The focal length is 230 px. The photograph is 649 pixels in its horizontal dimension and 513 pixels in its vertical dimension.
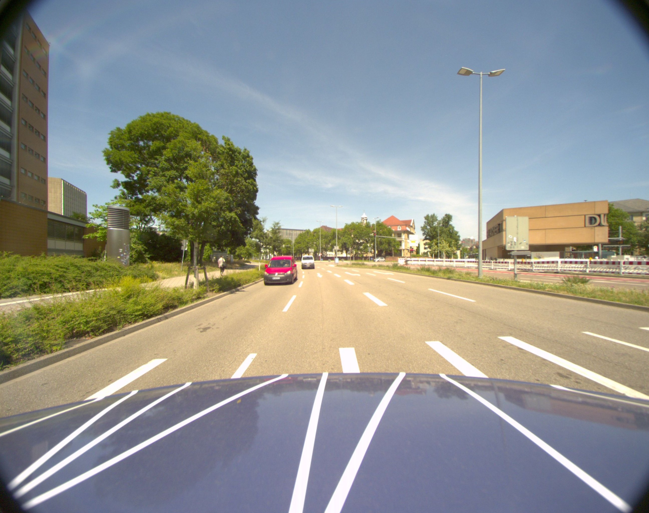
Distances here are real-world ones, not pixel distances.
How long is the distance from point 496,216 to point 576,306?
3339cm

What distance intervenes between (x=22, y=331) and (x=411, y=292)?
1108cm

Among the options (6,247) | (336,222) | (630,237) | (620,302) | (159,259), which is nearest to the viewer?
(620,302)

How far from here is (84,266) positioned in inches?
424

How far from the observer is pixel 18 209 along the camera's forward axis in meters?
14.8

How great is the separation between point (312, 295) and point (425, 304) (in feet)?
15.6

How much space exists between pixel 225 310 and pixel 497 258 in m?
37.2

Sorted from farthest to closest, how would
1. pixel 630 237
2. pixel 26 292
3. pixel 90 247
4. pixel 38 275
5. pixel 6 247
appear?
pixel 630 237
pixel 90 247
pixel 6 247
pixel 38 275
pixel 26 292

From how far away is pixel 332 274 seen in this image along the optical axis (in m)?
22.1

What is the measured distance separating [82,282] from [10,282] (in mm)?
1855

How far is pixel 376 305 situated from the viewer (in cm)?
782

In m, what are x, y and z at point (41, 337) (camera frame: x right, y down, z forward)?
(-4.65, 1.28, 3.73)

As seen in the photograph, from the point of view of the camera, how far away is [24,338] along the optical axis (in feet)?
11.7

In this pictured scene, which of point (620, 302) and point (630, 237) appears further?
point (630, 237)

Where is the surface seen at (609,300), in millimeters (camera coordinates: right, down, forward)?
(8747, 1280, 7028)

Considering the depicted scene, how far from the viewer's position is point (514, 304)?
7.26 meters

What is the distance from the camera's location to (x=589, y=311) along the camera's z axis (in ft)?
20.3

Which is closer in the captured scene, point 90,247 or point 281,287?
point 281,287

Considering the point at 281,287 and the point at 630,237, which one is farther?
the point at 630,237

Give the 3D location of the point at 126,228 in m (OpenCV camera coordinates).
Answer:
(-11.24, -1.71, 12.85)

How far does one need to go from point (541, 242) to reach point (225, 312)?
3593cm

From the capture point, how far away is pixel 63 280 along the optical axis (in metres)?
9.62

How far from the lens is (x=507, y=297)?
838 centimetres
